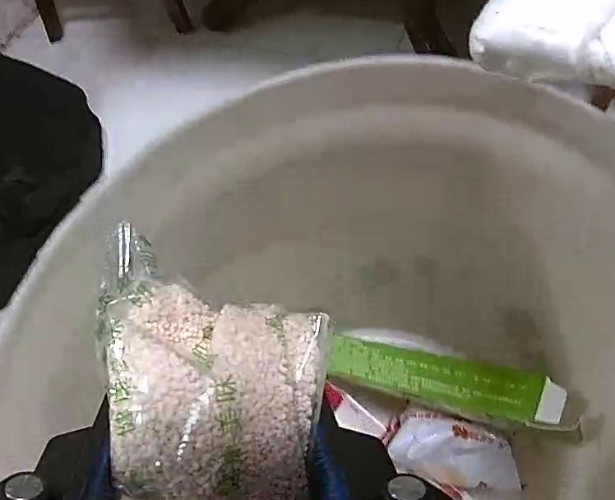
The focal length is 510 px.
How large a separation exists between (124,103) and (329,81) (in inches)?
38.47

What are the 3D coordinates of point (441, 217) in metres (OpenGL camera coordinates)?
(0.061, 0.015, -0.223)

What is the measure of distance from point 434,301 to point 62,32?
131.7 centimetres

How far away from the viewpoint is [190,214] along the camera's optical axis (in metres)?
0.179

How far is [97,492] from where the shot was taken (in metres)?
0.071

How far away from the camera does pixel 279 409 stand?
0.301ft

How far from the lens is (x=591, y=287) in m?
0.194

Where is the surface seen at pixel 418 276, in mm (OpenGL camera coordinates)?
(62, -14, -273)

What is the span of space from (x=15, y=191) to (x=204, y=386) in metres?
0.858

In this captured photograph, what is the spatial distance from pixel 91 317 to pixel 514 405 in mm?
188

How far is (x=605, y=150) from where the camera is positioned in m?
0.153

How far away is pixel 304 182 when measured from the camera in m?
0.201

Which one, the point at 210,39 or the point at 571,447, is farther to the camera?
the point at 210,39

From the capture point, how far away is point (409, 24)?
3.050 ft

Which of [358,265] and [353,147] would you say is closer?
[353,147]

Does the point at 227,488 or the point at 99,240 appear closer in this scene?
the point at 227,488

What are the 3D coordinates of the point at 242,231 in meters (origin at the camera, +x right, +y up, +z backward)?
(-0.027, 0.008, -0.206)

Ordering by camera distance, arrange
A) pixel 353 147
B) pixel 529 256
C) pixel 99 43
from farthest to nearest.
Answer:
pixel 99 43 → pixel 529 256 → pixel 353 147

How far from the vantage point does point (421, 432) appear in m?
0.259

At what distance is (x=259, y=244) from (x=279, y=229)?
1.1 centimetres

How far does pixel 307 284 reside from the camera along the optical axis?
269 millimetres

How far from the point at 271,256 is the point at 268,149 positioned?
2.60 inches

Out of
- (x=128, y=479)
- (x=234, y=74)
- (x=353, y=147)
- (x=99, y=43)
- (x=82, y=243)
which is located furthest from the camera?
(x=99, y=43)
